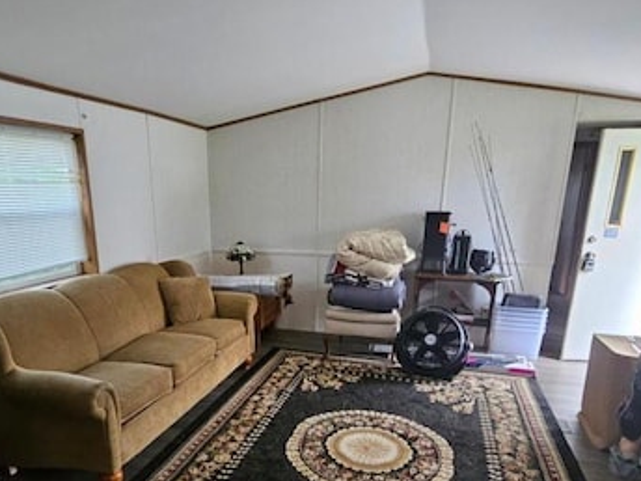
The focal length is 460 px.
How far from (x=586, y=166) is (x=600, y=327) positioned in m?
1.62

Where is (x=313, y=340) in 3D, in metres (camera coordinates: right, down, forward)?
(-0.08, 1.01, 4.45)

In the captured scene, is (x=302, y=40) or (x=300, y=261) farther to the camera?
(x=300, y=261)

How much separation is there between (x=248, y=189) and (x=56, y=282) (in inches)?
88.7

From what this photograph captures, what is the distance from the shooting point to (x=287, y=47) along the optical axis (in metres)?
3.23

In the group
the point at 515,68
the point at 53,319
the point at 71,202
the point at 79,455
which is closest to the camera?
the point at 79,455

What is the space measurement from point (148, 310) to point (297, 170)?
208cm

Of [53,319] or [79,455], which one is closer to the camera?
[79,455]

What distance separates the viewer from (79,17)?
7.37ft

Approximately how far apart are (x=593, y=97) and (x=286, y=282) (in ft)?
9.78

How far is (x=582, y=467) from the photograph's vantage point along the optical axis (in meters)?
2.40

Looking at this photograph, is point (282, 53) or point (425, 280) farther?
point (425, 280)

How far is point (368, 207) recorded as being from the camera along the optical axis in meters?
4.58

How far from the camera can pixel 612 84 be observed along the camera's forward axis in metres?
3.92

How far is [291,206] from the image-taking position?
15.4 feet

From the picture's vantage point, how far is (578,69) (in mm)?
3670

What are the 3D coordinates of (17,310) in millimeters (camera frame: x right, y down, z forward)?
(-1612, 383, 2331)

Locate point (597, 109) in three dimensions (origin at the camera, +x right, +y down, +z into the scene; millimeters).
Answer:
(2247, -1007, 4232)

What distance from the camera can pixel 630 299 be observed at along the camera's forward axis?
4.09 m

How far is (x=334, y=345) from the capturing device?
169 inches

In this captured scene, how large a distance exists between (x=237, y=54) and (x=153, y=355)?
1964 millimetres

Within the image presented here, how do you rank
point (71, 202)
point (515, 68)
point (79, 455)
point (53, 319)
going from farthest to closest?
point (515, 68)
point (71, 202)
point (53, 319)
point (79, 455)

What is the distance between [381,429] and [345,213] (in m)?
2.37
